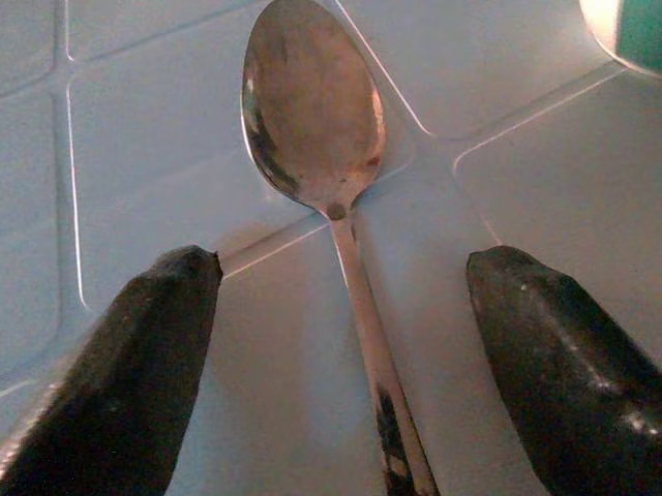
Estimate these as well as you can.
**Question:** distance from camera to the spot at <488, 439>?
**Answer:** It's about 3.2 in away.

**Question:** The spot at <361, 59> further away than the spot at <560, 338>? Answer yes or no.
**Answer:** yes

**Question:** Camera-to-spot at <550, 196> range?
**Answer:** Looks like 4.2 in.

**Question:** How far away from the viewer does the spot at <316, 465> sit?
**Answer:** Roughly 3.3 in.

